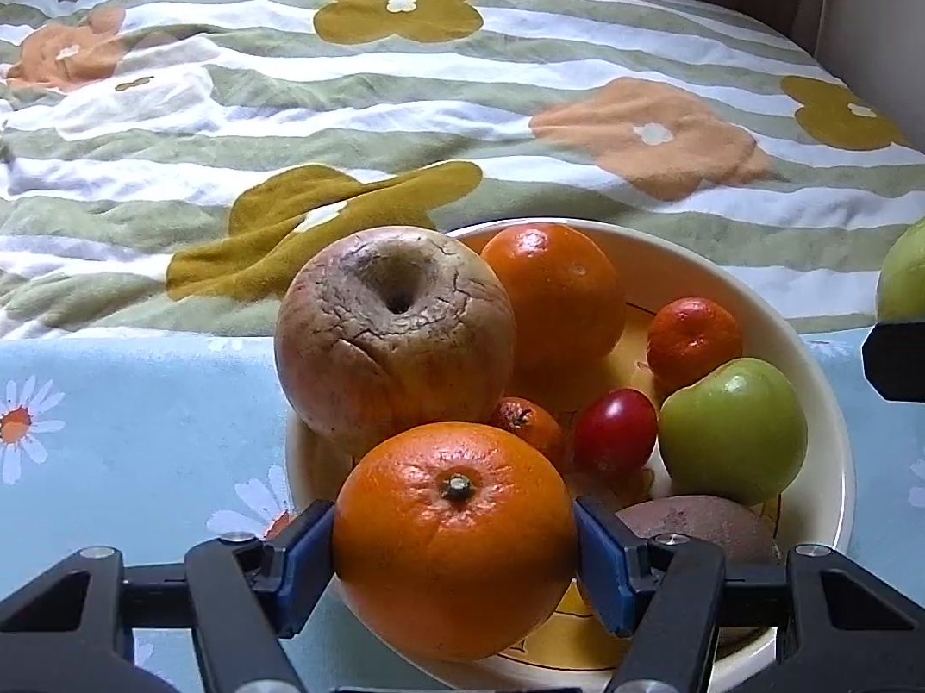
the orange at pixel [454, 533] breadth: 5.0 cm
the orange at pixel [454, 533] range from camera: 12.1 cm
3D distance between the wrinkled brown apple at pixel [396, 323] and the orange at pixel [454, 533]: 6.7 cm
